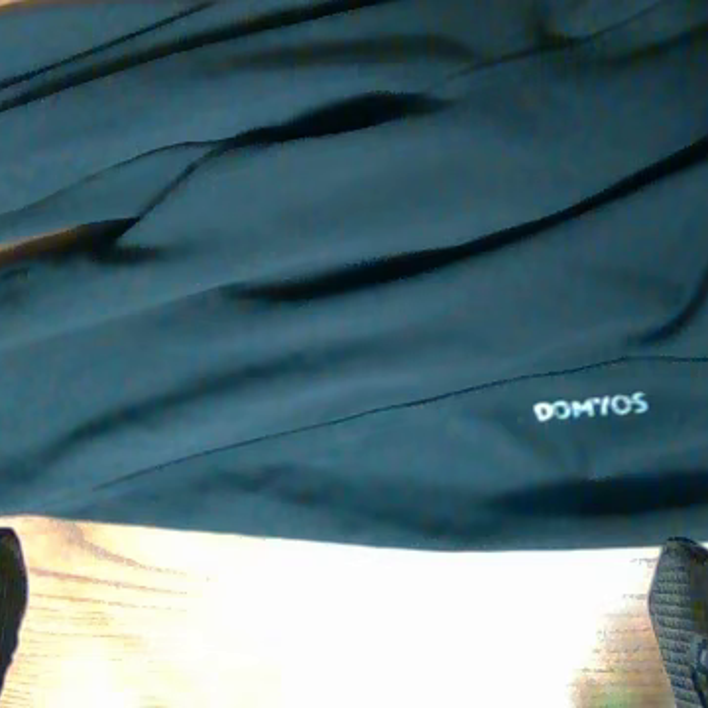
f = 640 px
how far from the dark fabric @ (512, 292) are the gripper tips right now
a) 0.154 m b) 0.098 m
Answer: a
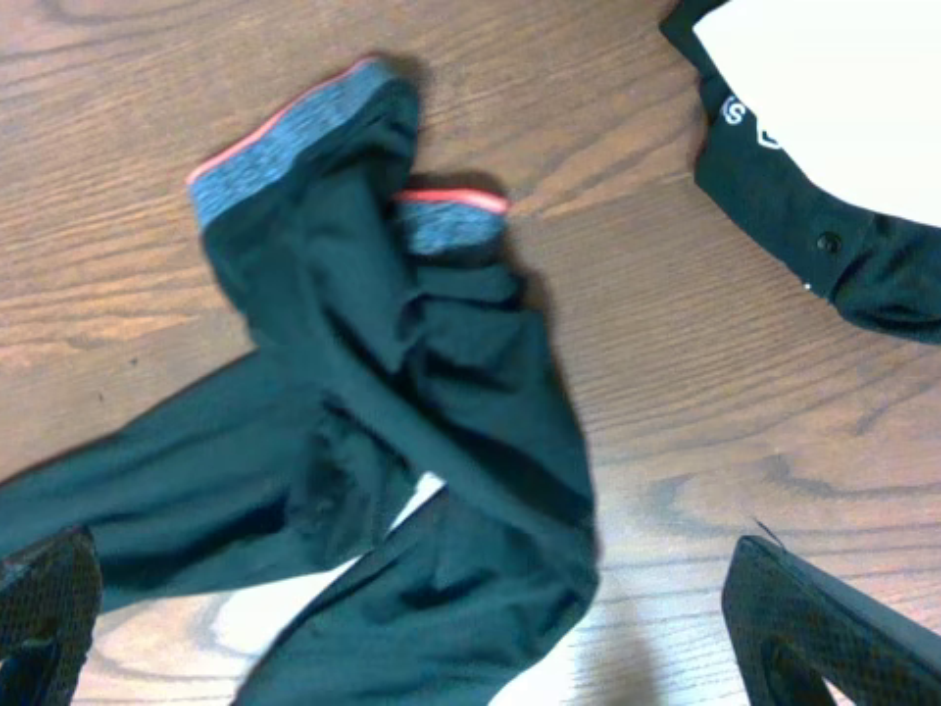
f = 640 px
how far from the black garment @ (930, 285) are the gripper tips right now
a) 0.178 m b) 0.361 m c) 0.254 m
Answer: b
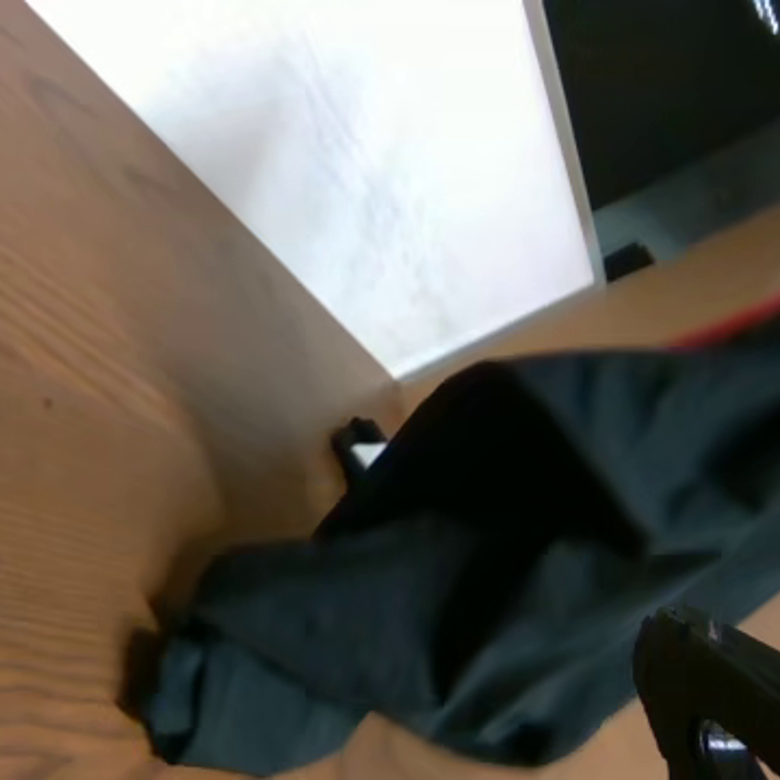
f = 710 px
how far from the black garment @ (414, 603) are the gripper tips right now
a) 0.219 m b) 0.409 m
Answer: a
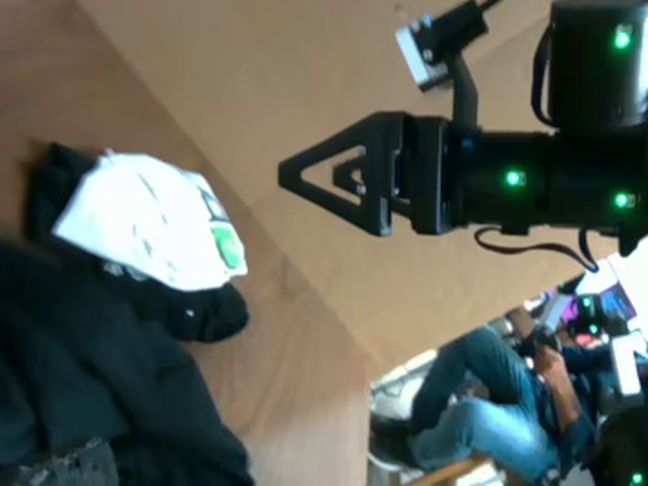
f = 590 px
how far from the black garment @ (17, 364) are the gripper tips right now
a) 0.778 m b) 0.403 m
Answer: b
